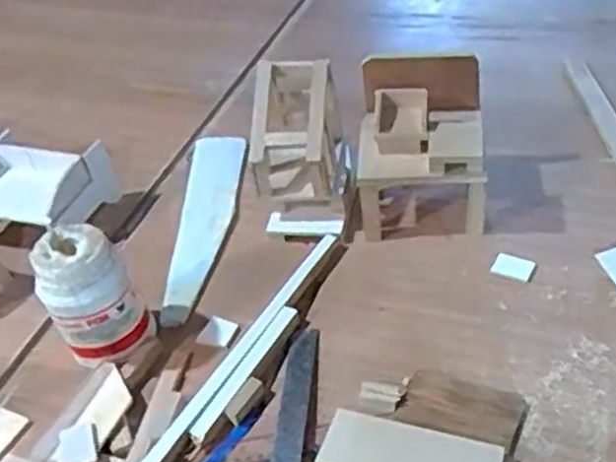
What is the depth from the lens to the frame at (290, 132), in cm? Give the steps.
Edge pixels: (293, 60), (298, 202)
True span across the view ~ 15.6 cm
Span in pixels = sqrt((298 - 293)**2 + (202 - 60)**2) = 142 px
Focal length ~ 750 px
Distance from the camera = focal length * true span / span in pixels = 750 * 15.6 / 142 = 82.4 cm
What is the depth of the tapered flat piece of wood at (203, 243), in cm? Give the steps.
Edge pixels: (222, 137), (185, 323)
True span across the view ~ 21.9 cm
Span in pixels = sqrt((222 - 185)**2 + (323 - 137)**2) = 190 px
Distance from the camera = focal length * true span / span in pixels = 750 * 21.9 / 190 = 86.4 cm
